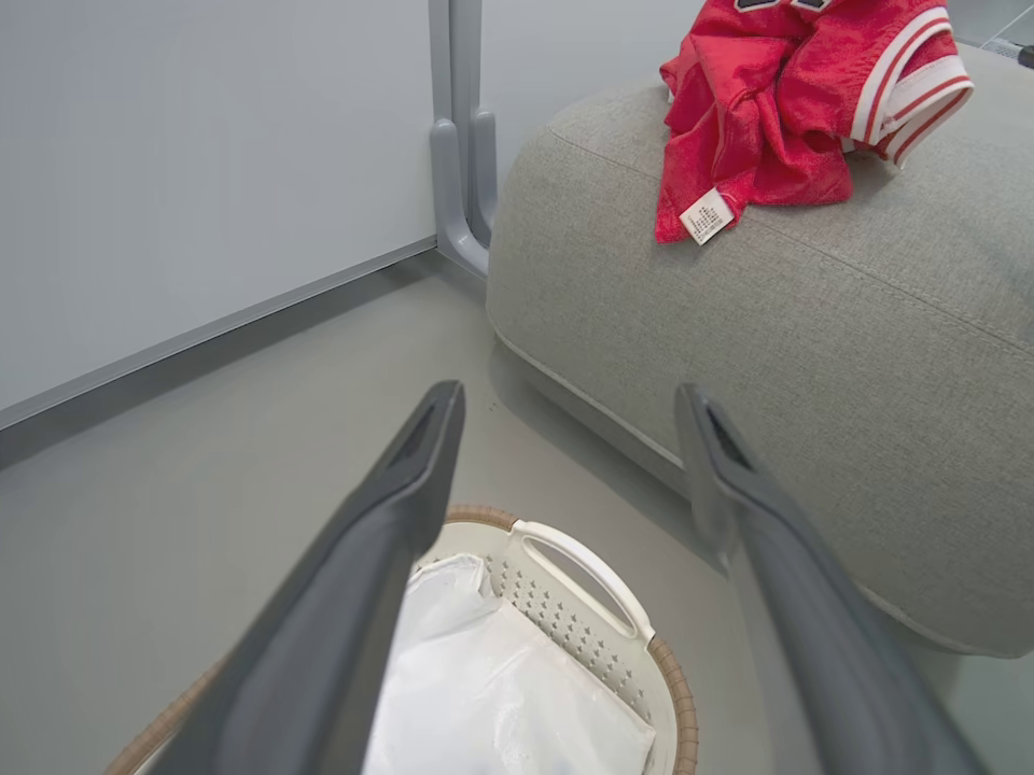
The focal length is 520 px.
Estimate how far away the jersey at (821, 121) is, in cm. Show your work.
True size ≈ 18.1 cm
Edge pixels: (665, 121), (941, 121)
Size in the image = 941 - 665 = 276 px
Distance = focal length * true size / size in the image = 520 * 18.1 / 276 = 34.1 cm
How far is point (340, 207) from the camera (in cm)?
63.2
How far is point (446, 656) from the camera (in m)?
0.409
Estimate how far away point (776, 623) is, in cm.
7.4
